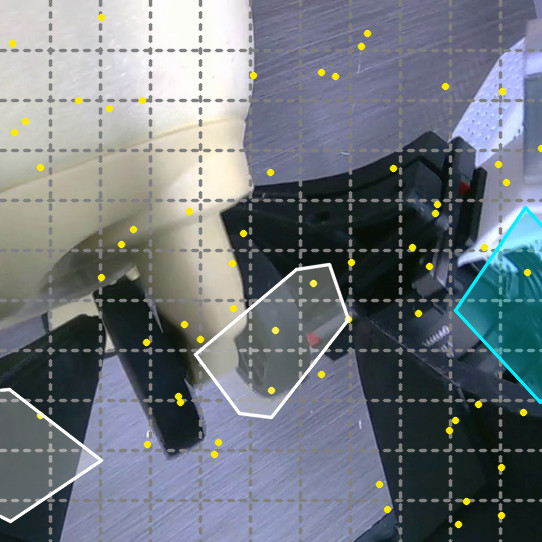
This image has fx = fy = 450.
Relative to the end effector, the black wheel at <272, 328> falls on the right.
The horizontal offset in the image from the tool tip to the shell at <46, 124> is 1.1 inches to the left.
